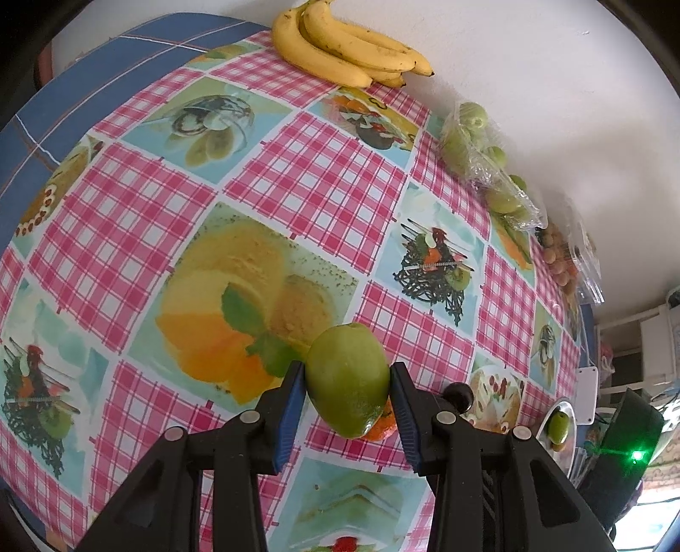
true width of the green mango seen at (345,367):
4cm
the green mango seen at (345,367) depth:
10cm
